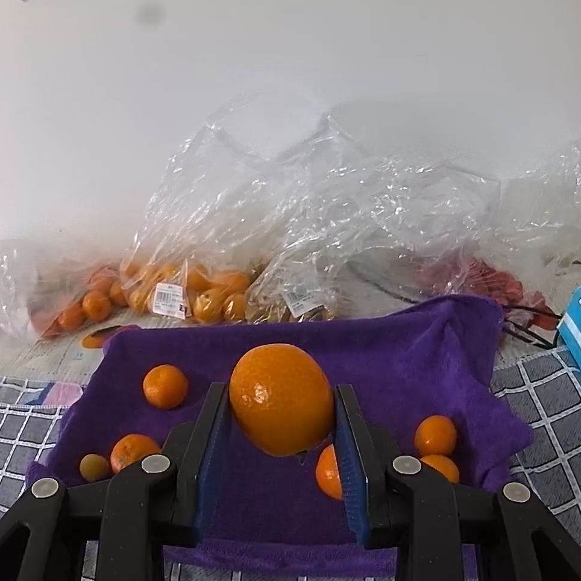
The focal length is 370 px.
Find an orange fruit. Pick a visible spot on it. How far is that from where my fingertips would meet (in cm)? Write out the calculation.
Where the fingertips would meet: pixel (284, 403), depth: about 12.9 cm
Orange fruit: pixel (282, 402), depth: about 10.2 cm
Ahead = object depth - fingertip depth = 10.2 - 12.9 = -2.7 cm
Right of the fingertips: about -0.1 cm
Down from the fingertips: about -0.8 cm
Straight-line distance = sqrt(ahead^2 + right^2 + down^2) = sqrt((-2.7)^2 + (-0.1)^2 + (-0.8)^2) = 2.8 cm
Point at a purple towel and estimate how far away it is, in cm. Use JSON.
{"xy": [413, 364], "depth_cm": 30.7}
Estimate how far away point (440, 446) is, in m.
0.225
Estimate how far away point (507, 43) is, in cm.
30.3
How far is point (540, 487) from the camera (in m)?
0.196
